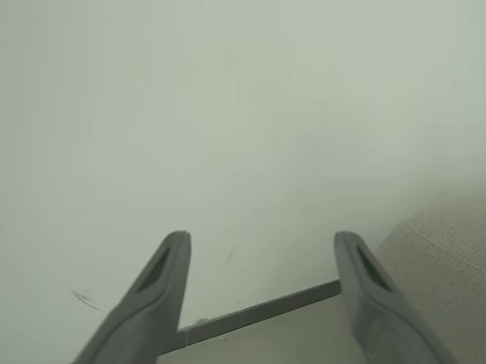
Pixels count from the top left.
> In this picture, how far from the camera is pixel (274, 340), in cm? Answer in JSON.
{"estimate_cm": 73.0}
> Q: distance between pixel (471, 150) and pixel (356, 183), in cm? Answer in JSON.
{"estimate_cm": 35.4}
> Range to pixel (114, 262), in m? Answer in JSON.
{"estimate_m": 0.603}
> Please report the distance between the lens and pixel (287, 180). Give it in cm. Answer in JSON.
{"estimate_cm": 68.3}
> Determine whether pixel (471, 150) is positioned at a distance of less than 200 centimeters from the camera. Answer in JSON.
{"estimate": true}
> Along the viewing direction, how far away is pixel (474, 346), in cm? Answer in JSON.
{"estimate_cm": 37.7}
